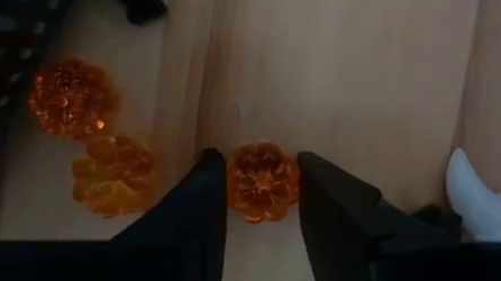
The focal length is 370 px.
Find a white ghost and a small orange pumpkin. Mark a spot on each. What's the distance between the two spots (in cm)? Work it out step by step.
White ghost: at (488, 205), depth ≈ 10.7 cm
Small orange pumpkin: at (263, 180), depth ≈ 10.3 cm
Gap in the image plane ≈ 6.8 cm
Depth gap = 10.7 − 10.3 = 0.4 cm
Straight-line distance = √(gap in the image plane² + depth gap²) = √(6.8² + 0.4²) = 6.8 cm
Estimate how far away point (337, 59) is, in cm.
11.0
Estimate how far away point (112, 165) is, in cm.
10.0
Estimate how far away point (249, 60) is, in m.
0.109
